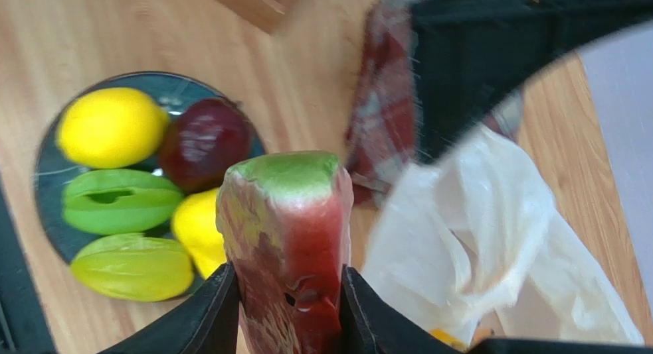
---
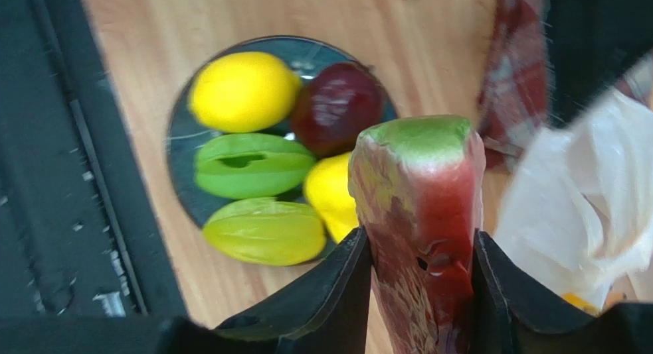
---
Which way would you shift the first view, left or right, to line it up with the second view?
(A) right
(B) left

A

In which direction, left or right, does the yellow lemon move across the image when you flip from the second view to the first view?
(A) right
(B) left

B

